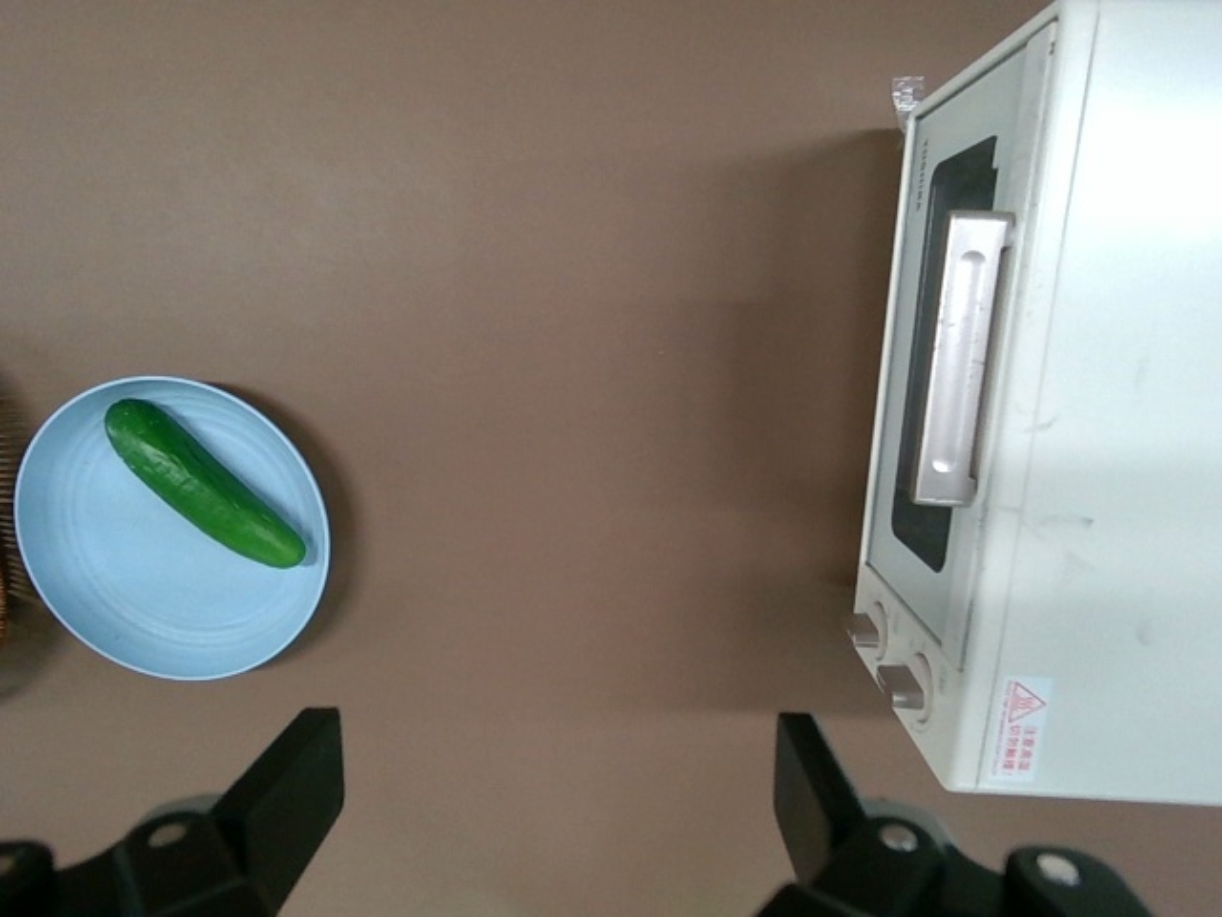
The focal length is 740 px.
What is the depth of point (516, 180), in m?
0.496
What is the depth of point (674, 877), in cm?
59.9
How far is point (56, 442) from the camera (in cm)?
51.2
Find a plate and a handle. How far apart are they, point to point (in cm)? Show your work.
Plate: pixel (159, 597), depth: about 54.8 cm
Handle: pixel (978, 237), depth: about 31.9 cm
Gap across the image: about 54.1 cm
Depth gap = 54.8 - 31.9 = 22.9 cm
Straight-line distance = sqrt(gap across the image^2 + depth gap^2) = sqrt(54.1^2 + 22.9^2) = 58.7 cm
